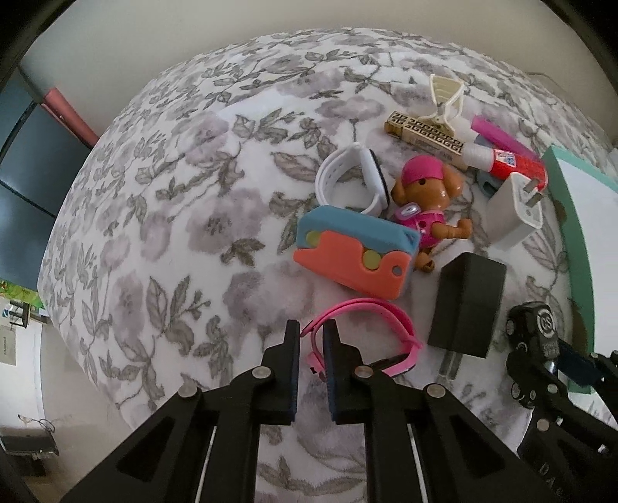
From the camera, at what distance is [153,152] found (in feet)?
0.820

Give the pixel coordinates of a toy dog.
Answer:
(425,190)

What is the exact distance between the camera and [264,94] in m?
0.213

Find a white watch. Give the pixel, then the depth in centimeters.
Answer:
(348, 182), 17.3 centimeters

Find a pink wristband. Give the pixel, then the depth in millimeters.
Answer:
(371, 313), 142 millimeters

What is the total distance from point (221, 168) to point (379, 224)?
0.165m

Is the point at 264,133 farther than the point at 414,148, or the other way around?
the point at 264,133

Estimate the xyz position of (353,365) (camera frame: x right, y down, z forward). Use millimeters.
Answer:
(17, 38, 84)

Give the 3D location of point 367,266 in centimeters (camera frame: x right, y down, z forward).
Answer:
(3.0, 0.0, 12.0)

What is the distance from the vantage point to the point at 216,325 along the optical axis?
158 mm

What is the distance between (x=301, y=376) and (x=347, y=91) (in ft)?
0.904

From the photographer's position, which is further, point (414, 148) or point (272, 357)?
point (414, 148)

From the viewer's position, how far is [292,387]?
0.074 metres

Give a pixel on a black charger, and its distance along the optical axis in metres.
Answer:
[467,302], 0.097 metres

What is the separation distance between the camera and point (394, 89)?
196 millimetres

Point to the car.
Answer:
(535, 329)

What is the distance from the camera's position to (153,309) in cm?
17.4

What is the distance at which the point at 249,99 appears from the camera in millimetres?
215

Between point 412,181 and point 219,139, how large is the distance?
0.201 m

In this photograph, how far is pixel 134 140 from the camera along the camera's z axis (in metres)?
0.286

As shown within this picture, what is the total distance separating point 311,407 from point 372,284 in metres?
0.085

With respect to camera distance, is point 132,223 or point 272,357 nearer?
point 272,357
